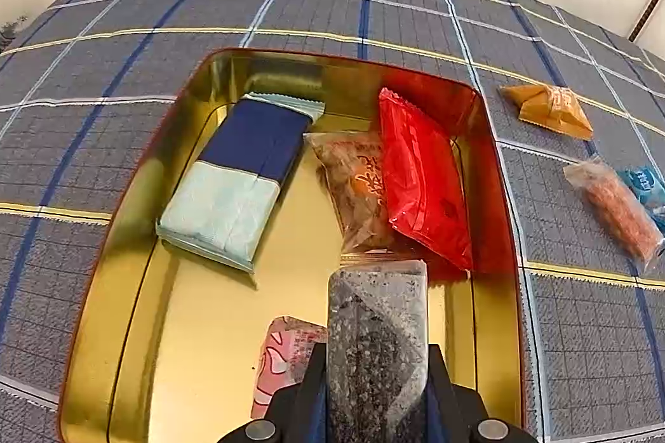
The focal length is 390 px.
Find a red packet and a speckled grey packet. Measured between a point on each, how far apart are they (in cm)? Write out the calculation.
Red packet: pixel (420, 172), depth: about 20.2 cm
Speckled grey packet: pixel (378, 301), depth: about 10.2 cm
Gap in the image plane: about 6.0 cm
Depth gap = 20.2 - 10.2 = 10.0 cm
Straight-line distance = sqrt(gap in the image plane^2 + depth gap^2) = sqrt(6.0^2 + 10.0^2) = 11.7 cm
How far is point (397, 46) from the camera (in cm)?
32.7
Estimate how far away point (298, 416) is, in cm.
8.1
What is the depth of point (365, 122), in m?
0.256
